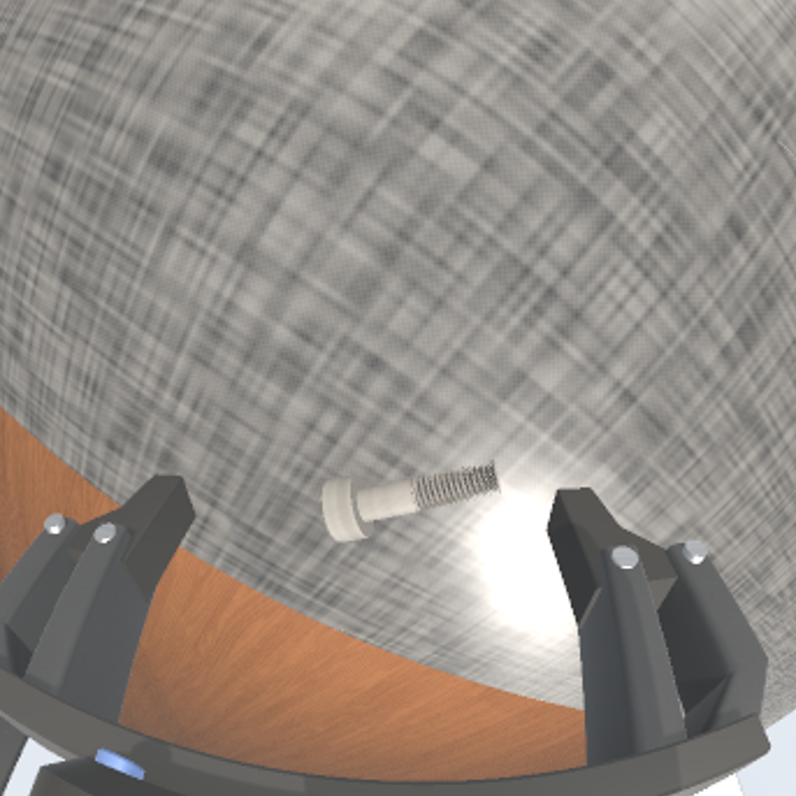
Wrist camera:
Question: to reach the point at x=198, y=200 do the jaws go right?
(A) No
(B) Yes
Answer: (A)

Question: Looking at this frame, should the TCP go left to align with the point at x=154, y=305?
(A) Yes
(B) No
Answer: (A)

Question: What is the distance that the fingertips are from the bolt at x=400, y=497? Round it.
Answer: 1 cm.

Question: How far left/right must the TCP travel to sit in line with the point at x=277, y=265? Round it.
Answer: Left: 2 cm.

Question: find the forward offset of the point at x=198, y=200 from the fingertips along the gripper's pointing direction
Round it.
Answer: 2 cm.

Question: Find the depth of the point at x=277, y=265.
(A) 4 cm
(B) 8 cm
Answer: (B)

